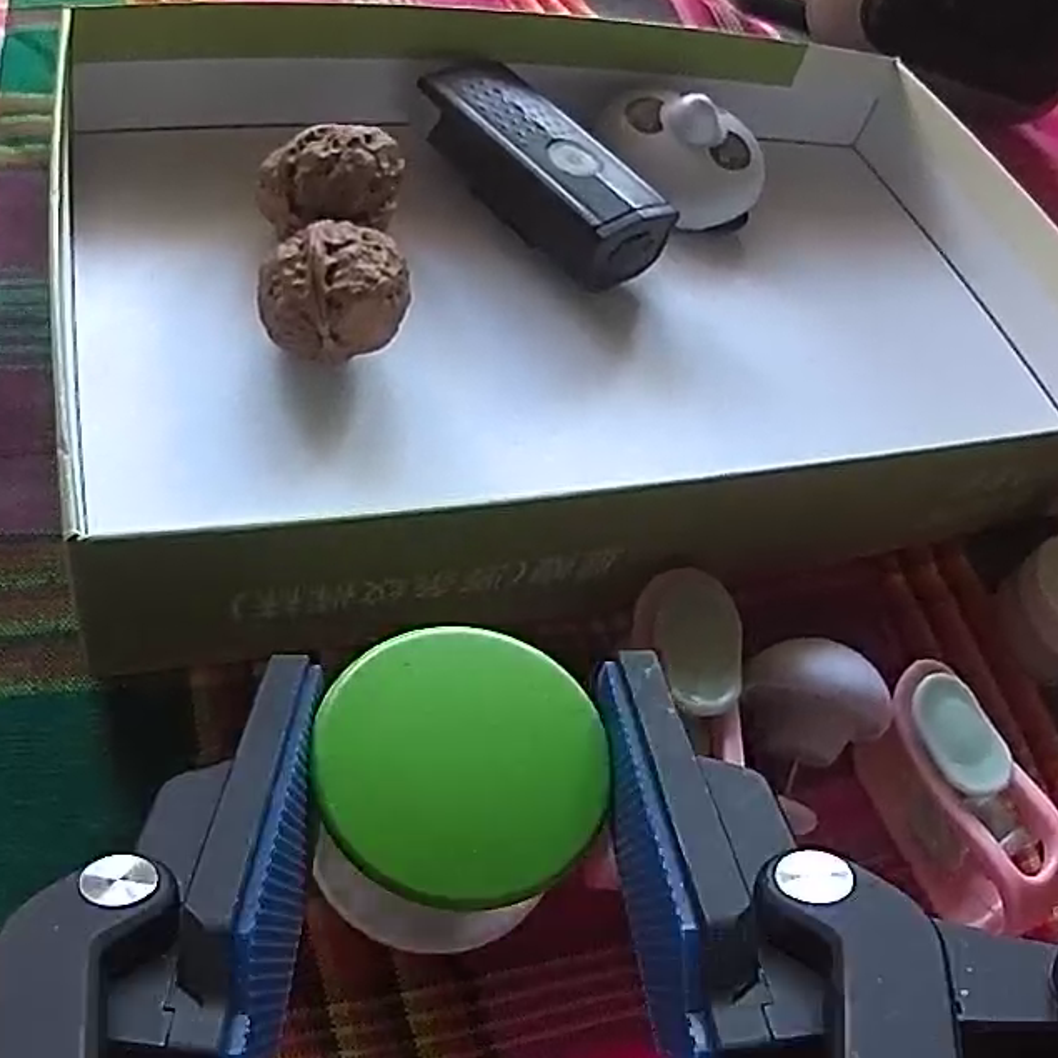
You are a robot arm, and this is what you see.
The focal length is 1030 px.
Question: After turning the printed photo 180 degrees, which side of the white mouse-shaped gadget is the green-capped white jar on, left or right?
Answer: right

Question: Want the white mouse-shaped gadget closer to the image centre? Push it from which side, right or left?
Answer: right

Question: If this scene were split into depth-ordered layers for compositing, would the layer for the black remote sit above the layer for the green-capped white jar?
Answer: no

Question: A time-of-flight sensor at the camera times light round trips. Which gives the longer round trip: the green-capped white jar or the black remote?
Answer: the black remote

